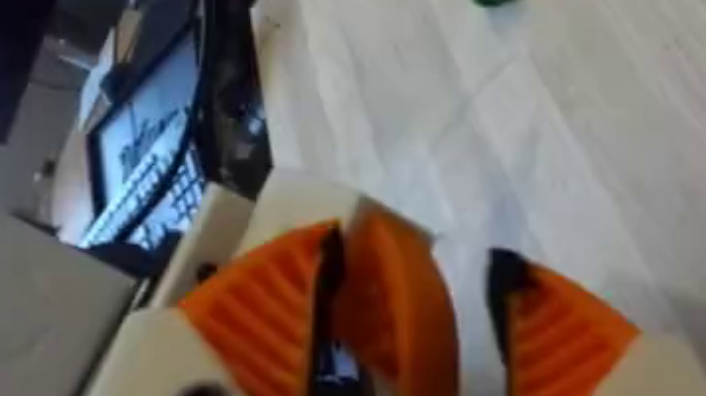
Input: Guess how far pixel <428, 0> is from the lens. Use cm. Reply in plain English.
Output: The camera is separated from pixel <428, 0> by 50.8 centimeters.
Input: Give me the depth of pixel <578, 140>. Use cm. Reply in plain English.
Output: The z-distance from the camera to pixel <578, 140> is 35.2 centimeters.
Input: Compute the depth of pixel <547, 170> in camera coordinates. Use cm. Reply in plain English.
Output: The z-distance from the camera to pixel <547, 170> is 36.5 centimeters.
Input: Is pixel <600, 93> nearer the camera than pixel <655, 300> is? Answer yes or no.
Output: No
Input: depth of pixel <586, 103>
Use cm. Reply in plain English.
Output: Along the camera's viewing axis, pixel <586, 103> is 35.4 centimeters out.
